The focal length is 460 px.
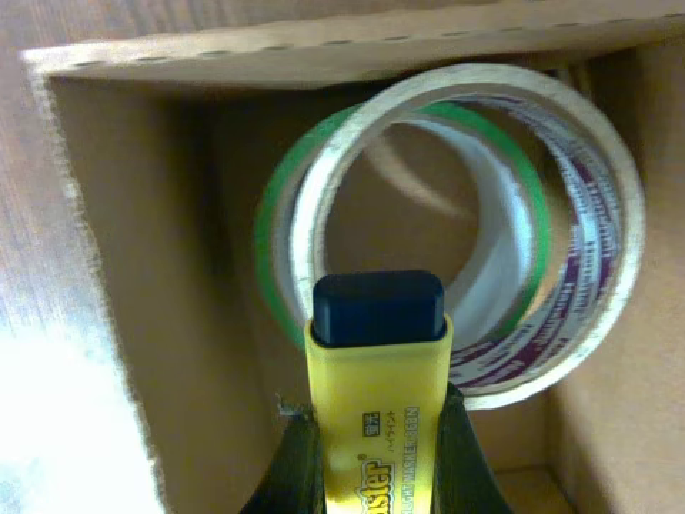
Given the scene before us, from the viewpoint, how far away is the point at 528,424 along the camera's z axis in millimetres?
217

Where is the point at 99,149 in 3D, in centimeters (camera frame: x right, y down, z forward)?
(-5.4, -2.4, 10.8)

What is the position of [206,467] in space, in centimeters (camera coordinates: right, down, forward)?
(-4.2, 6.5, 14.6)

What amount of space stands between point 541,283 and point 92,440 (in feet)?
0.661

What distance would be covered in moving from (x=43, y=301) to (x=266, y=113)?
11.8 centimetres

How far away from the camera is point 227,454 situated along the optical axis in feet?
0.536

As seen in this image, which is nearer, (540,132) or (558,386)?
(540,132)

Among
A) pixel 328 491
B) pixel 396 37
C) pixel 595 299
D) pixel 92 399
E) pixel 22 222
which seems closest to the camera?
pixel 328 491

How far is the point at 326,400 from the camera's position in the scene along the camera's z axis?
0.259 ft

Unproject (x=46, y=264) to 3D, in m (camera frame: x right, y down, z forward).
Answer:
(-0.116, 0.003, 0.192)

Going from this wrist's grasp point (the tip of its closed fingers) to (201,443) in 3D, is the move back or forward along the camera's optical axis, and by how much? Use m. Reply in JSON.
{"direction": "forward", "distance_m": 0.051}

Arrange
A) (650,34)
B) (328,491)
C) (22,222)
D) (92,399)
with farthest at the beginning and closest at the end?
(92,399), (22,222), (650,34), (328,491)

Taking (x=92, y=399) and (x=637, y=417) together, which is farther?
(x=92, y=399)

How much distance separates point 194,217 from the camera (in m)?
0.162

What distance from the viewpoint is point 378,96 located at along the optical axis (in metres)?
0.109

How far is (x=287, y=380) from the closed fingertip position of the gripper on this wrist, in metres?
0.117

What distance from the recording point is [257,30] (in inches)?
3.31

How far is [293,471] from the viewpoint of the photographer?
0.065 m

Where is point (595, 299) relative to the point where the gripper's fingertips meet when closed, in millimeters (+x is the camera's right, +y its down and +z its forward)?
(66, -22, 34)

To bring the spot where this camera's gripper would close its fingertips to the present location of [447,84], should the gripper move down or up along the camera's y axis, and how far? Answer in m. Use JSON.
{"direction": "up", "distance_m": 0.075}

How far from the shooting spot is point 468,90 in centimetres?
11.0

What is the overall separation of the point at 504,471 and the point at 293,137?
0.612ft

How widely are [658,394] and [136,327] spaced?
0.151 meters

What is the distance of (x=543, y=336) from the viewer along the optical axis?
137mm

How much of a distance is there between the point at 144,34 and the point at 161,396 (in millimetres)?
127

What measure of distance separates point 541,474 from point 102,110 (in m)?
0.234

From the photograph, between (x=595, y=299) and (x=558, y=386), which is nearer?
(x=595, y=299)
